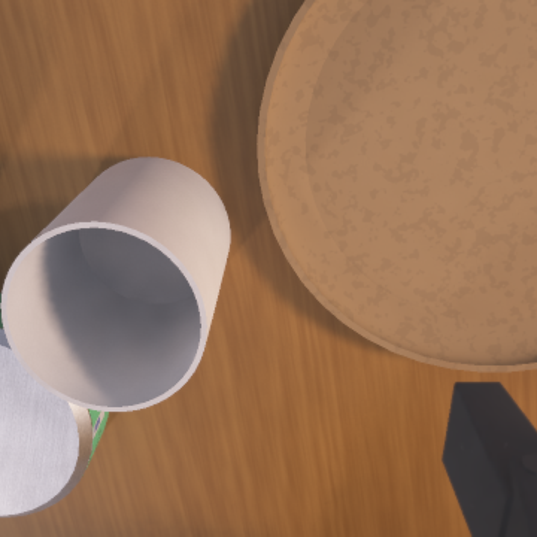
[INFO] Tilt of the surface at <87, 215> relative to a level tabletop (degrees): 90
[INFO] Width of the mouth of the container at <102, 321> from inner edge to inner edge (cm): 5.7
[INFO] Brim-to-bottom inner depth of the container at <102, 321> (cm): 7.2
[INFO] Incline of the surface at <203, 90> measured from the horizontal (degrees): 0
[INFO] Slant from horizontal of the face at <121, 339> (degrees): 89
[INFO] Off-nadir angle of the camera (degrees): 22
